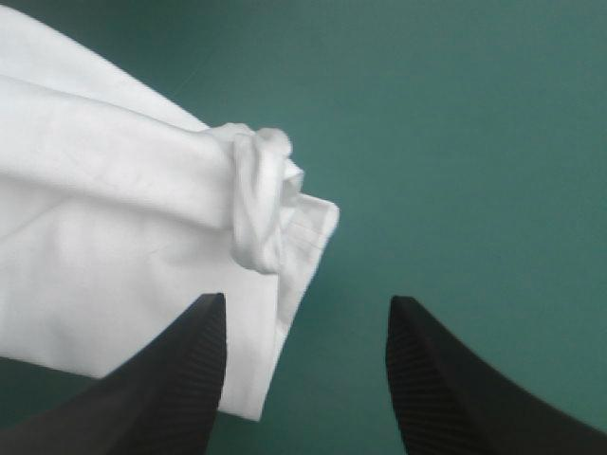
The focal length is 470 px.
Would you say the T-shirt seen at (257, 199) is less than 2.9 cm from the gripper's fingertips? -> No
